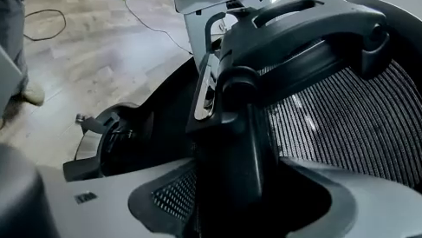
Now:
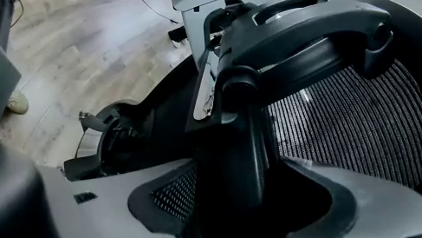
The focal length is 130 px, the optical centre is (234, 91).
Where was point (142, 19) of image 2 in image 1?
[166, 50]
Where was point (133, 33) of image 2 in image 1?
[157, 61]
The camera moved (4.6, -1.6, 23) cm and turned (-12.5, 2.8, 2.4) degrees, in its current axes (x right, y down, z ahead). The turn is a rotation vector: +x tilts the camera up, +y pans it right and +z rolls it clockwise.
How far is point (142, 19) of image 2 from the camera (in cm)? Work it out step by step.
Match in image 1: (166, 50)
Lens distortion: too large to triangulate
Depth by eye ≈ 150.2 cm
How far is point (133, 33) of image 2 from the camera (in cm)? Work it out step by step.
Match in image 1: (157, 61)
Lens distortion: too large to triangulate
Depth by eye ≈ 133.5 cm
